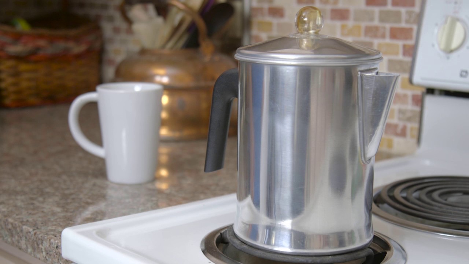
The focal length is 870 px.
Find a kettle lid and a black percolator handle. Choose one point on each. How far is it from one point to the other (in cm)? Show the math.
Kettle lid: at (307, 46), depth: about 77.5 cm
Black percolator handle: at (221, 118), depth: about 85.2 cm
Difference across the image: about 10.1 cm
Depth difference = 85.2 - 77.5 = 7.7 cm
Straight-line distance = sqrt(difference across the image^2 + depth difference^2) = sqrt(10.1^2 + 7.7^2) = 12.7 cm
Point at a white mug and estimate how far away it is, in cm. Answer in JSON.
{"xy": [124, 129], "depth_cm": 110.8}
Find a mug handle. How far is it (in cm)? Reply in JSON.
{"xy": [76, 124], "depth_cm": 119.2}
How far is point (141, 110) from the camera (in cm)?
111.0
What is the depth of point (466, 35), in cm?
112.4
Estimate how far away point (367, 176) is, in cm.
80.6
